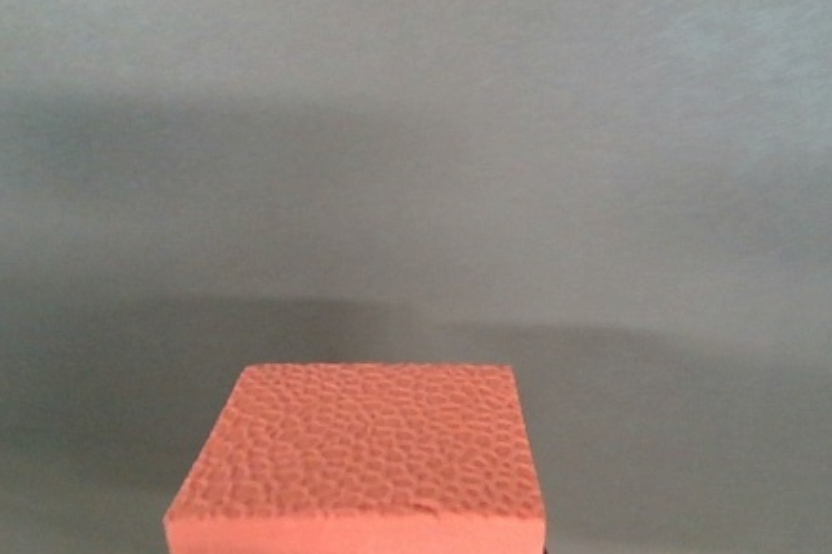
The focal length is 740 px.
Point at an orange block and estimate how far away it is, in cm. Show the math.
Pixel: (356, 514)
Endpoints: (168, 543), (543, 543)
Span in the image = 543 - 168 = 375 px
Physical span ~ 6.0 cm
Depth = focal length * physical span / span in the image = 740 * 6.0 / 375 = 11.8 cm
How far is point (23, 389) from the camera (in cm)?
26.4
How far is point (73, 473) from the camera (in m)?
0.270
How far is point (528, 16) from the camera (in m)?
0.222
